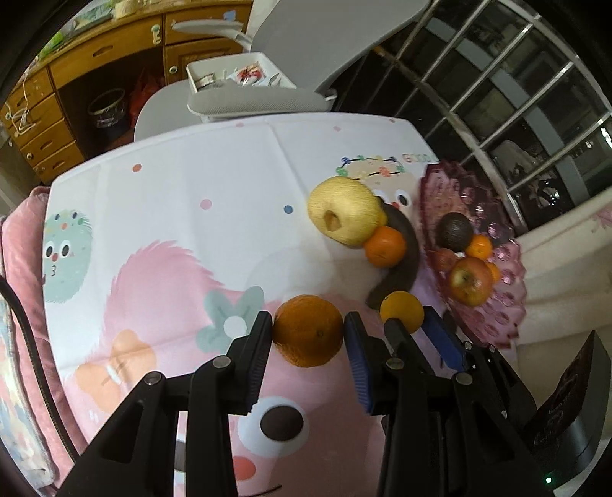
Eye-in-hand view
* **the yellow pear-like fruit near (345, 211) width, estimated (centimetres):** 6.9
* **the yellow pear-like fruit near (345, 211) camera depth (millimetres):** 204
